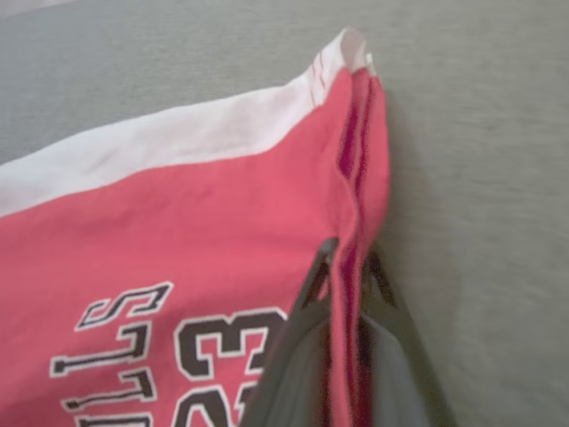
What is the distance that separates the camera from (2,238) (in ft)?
0.62

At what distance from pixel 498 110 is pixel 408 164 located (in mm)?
39

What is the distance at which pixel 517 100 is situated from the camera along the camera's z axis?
13.1 centimetres

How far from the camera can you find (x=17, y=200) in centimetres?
19.5

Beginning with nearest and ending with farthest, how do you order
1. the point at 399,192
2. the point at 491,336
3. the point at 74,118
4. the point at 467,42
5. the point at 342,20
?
the point at 491,336, the point at 399,192, the point at 467,42, the point at 342,20, the point at 74,118

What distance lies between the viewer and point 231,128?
175mm

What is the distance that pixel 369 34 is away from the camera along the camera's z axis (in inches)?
6.72

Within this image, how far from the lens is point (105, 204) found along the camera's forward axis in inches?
6.91

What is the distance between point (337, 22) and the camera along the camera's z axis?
18.3cm

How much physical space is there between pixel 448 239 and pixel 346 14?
12.4 centimetres

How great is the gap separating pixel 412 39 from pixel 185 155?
4.26 inches

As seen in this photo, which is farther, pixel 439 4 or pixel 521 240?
pixel 439 4

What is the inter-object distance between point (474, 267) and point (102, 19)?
25.6cm

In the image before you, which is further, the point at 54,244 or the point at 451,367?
the point at 54,244

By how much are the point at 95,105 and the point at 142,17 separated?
2.64 inches

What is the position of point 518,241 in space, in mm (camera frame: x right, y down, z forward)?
(70, 8, 109)

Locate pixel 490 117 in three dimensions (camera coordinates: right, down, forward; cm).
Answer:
(7.3, -3.4, 13.2)

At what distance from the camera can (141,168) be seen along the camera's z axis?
18.0 centimetres

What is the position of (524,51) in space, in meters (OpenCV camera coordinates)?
(0.092, -0.063, 0.141)

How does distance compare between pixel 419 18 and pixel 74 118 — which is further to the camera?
pixel 74 118

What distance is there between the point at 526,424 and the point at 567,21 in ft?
0.49

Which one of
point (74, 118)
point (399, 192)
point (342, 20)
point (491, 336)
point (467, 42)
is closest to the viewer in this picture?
point (491, 336)

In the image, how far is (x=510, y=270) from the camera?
10.7 centimetres
